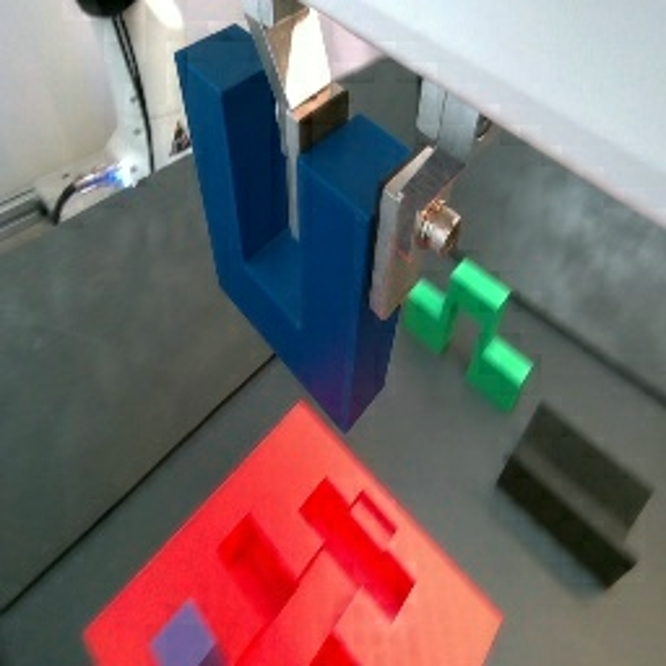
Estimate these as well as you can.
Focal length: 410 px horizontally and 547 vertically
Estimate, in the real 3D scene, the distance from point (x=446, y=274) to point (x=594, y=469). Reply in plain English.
About 28.6 centimeters apart.
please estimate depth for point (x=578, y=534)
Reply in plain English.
38.7 centimeters or so.
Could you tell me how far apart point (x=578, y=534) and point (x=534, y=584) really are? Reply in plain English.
Roughly 5.5 centimeters in a straight line.
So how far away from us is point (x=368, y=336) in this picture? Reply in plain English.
It's roughly 15.5 centimeters from the lens.
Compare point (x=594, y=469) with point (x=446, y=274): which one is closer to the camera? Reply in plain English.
The closer one is point (x=594, y=469).
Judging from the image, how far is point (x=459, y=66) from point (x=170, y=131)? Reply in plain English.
Somewhere around 54.6 centimeters.
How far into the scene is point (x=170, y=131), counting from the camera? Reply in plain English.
53.9 centimeters from the camera.
